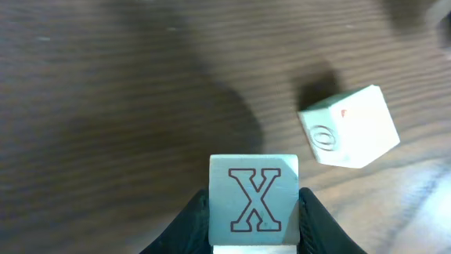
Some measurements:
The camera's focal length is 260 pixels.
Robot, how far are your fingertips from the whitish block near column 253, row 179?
16 millimetres
